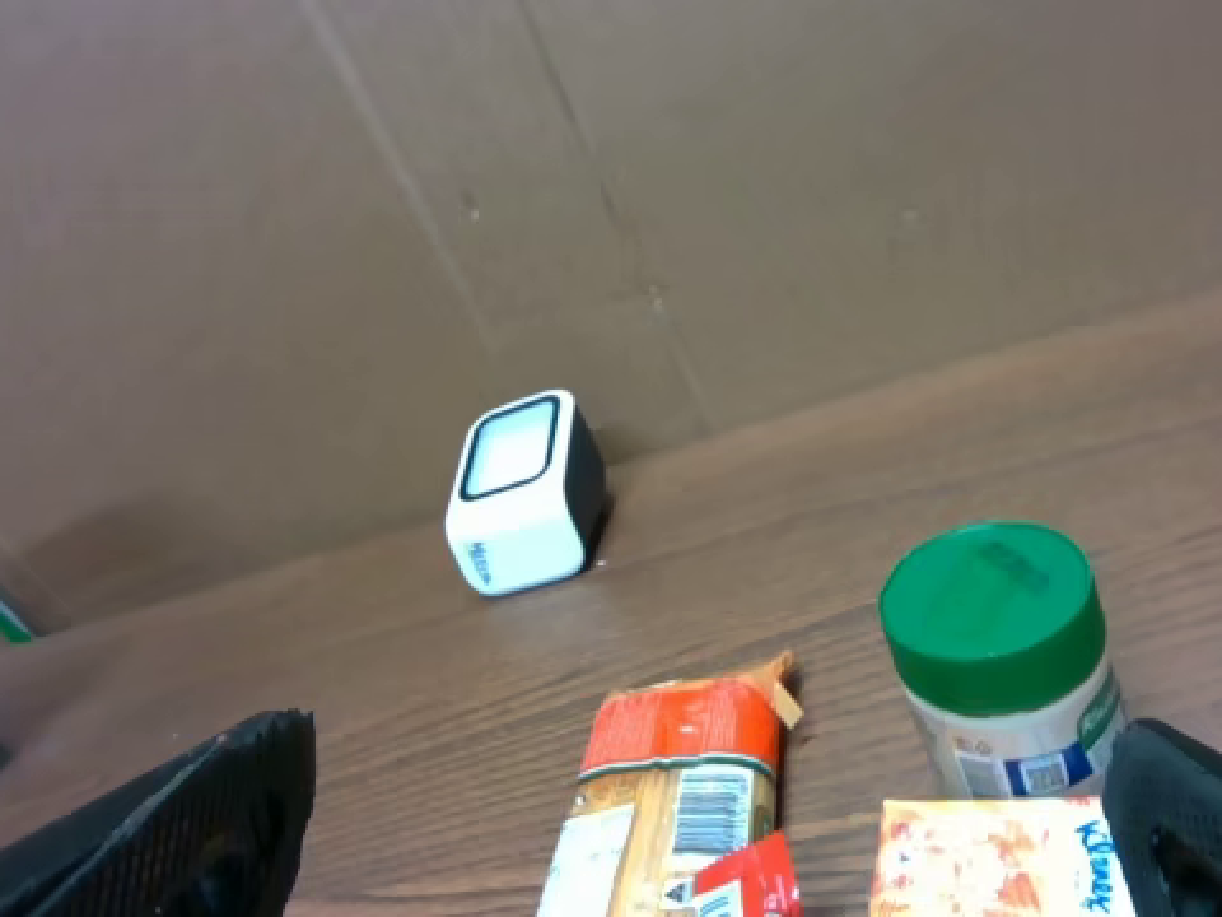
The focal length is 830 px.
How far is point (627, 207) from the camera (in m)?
0.587
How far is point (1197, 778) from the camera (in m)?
0.078
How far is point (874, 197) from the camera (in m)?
0.559
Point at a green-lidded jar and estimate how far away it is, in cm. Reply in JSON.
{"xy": [991, 610], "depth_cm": 24.7}
